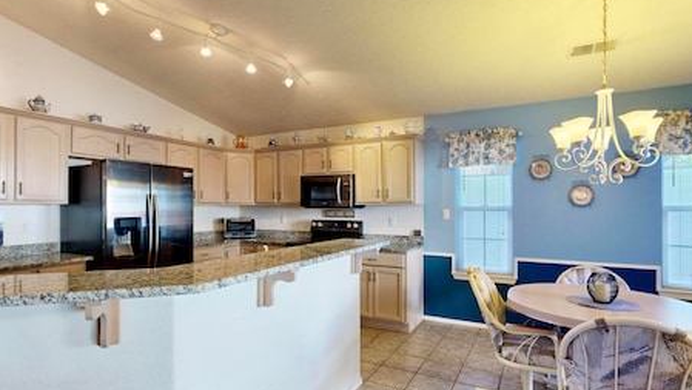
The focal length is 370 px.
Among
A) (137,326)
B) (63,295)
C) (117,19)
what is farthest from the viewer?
(117,19)

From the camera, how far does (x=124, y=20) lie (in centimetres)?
309

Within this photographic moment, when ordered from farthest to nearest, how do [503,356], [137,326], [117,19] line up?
1. [117,19]
2. [503,356]
3. [137,326]

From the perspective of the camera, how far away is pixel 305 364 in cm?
207

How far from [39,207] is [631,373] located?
447cm

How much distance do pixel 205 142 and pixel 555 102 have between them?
408cm

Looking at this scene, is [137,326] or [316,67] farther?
[316,67]

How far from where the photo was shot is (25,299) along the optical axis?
0.98 m

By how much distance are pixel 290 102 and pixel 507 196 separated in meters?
2.59

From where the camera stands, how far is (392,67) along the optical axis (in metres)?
3.30

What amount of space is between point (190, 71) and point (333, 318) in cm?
289

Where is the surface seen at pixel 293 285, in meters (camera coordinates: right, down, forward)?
(-0.28, 0.49, 1.97)

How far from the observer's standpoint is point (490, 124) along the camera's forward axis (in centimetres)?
395

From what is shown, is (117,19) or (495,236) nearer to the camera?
(117,19)

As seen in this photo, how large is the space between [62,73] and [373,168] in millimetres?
3242

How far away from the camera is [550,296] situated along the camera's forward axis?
7.83 ft

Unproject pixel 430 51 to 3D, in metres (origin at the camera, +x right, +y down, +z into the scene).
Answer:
(0.69, -1.16, 3.04)

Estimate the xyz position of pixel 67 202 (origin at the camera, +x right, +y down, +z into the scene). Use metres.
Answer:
(-2.54, 0.08, 3.33)

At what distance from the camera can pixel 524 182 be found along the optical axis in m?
3.82

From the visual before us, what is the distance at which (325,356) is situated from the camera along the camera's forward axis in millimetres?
2268

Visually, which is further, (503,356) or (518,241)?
(518,241)

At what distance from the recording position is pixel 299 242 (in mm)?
4754

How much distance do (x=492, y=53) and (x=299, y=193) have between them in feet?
8.67
